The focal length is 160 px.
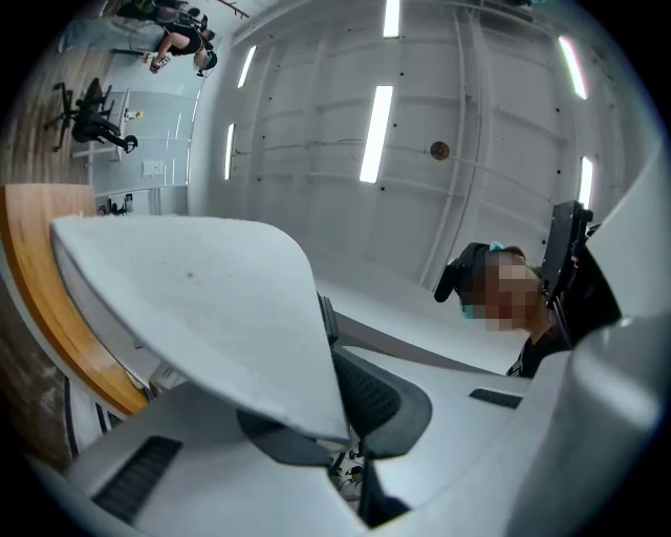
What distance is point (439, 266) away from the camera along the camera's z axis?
189.0cm

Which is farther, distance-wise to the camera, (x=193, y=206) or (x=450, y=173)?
(x=193, y=206)

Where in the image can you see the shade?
(199, 304)

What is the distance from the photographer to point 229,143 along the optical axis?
2234 mm

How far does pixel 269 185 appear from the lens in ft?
10.231

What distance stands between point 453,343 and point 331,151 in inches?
124.93

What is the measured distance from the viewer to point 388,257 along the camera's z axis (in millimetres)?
2420

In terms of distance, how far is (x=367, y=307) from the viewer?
164.8cm

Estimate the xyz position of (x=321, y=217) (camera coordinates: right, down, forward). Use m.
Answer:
(-0.255, -0.925, 2.809)

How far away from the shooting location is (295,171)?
2.763 metres

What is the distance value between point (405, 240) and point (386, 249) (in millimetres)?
320

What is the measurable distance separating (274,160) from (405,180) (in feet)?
8.850

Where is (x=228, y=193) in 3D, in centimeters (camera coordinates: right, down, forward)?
(-276.7, -192.8, 340.3)

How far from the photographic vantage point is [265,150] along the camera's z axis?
2.800 m

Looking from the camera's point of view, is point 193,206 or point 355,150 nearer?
point 355,150

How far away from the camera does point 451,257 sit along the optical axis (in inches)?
69.68

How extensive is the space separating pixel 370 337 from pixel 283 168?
11.061 ft

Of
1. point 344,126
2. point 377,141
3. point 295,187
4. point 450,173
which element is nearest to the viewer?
point 377,141
